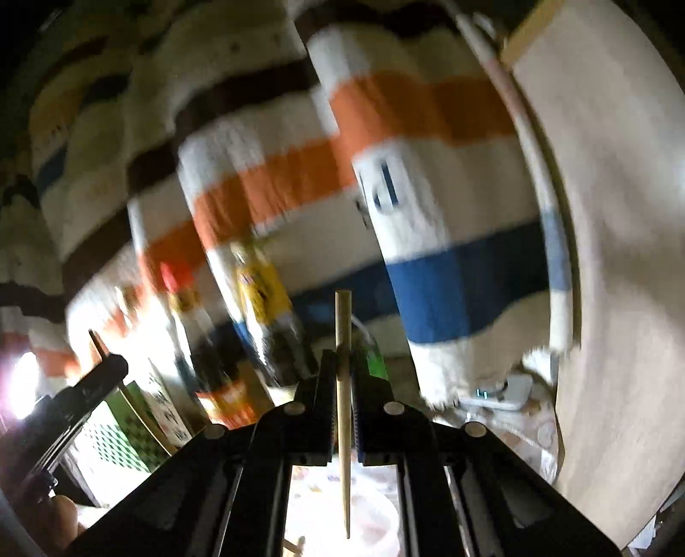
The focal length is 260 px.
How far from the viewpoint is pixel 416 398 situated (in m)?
0.30

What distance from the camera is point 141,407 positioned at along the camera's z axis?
0.27m

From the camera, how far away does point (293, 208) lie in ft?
0.82

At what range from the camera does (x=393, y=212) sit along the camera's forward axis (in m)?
0.16

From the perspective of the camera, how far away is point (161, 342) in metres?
0.28

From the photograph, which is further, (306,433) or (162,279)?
(162,279)

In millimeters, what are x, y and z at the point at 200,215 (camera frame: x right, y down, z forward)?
(-151, -77, 241)

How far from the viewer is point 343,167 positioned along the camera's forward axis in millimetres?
247

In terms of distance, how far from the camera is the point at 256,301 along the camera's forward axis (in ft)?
0.75

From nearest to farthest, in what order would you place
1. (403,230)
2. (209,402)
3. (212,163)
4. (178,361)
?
1. (403,230)
2. (212,163)
3. (209,402)
4. (178,361)

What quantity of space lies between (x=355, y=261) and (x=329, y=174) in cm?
9.4

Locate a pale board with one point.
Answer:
(620, 256)

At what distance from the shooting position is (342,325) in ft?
0.40

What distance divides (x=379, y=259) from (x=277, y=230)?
10.7cm

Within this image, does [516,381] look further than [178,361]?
No

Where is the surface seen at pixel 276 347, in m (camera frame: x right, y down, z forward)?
(-0.061, 0.055, 0.234)

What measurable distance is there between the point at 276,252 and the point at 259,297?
54 millimetres

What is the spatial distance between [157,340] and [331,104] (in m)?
0.33
